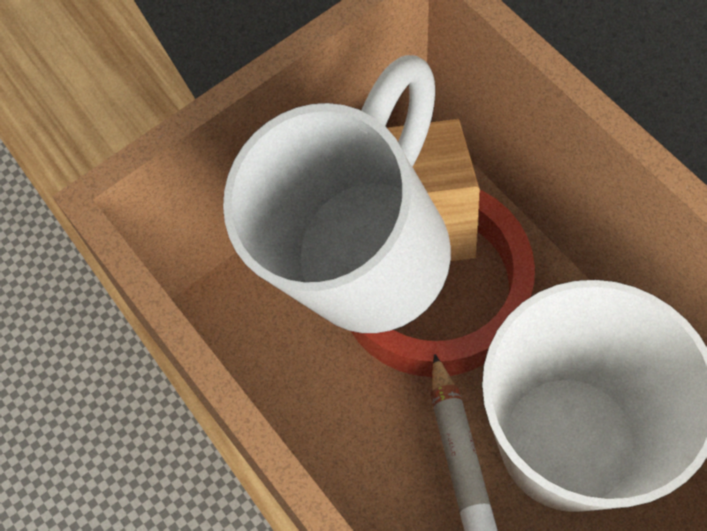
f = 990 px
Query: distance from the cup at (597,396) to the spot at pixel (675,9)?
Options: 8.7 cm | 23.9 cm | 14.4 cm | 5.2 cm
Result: 23.9 cm
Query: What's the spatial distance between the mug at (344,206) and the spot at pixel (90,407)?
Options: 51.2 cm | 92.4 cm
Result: 92.4 cm
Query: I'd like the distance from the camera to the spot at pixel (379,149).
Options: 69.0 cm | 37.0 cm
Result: 37.0 cm
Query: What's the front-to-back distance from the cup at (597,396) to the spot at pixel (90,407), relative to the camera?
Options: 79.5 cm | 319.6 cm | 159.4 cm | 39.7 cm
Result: 79.5 cm
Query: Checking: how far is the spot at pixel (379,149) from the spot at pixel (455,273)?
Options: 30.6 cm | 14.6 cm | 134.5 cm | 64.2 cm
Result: 14.6 cm
